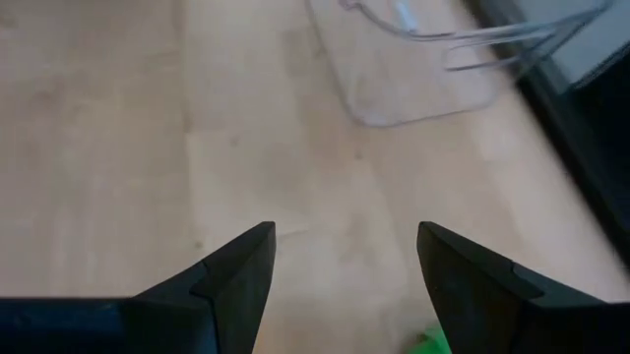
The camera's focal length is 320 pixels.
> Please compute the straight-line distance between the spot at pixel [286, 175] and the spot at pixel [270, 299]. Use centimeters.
9.0 cm
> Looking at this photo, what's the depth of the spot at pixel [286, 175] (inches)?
9.7 in
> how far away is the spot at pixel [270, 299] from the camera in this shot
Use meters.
0.210 m
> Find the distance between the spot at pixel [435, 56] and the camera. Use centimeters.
30.6 cm
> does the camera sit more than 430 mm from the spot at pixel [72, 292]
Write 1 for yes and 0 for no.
0
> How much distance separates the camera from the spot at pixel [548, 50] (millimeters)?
275 mm
